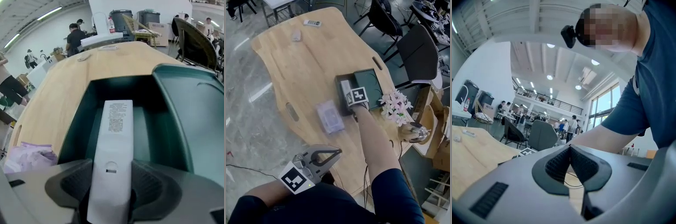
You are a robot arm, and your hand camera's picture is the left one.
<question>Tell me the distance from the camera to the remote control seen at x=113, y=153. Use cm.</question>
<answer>9.2 centimeters.</answer>
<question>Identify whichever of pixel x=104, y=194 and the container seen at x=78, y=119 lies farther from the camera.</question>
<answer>The container seen at x=78, y=119.</answer>
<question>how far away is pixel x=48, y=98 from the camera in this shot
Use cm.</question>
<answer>25.9 centimeters.</answer>
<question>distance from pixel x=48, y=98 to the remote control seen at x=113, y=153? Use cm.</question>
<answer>30.4 centimeters.</answer>
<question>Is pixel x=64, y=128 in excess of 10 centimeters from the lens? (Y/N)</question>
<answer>Y.</answer>
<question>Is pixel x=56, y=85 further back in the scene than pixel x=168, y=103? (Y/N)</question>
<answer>Y.</answer>
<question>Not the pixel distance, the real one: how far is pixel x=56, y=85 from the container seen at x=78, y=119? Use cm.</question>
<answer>29.3 centimeters.</answer>
